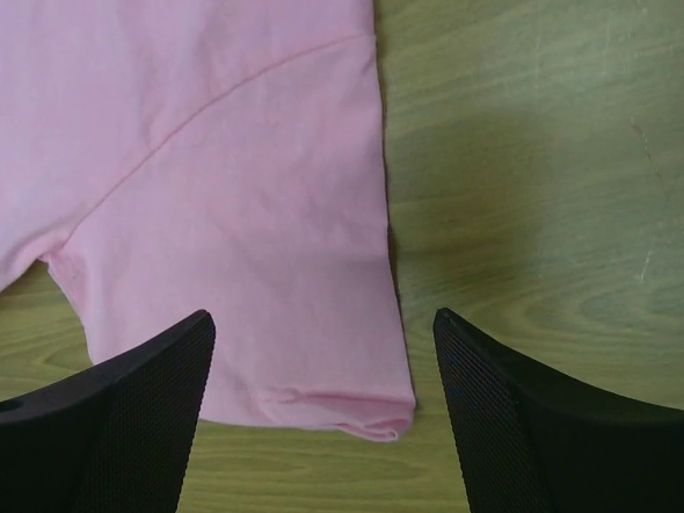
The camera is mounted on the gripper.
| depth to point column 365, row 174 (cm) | 19.0 |
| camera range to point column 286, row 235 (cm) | 20.8 |
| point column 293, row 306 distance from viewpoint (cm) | 21.7 |
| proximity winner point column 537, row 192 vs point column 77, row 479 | point column 77, row 479 |
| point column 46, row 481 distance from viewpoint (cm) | 6.6 |
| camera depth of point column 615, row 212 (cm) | 16.7 |
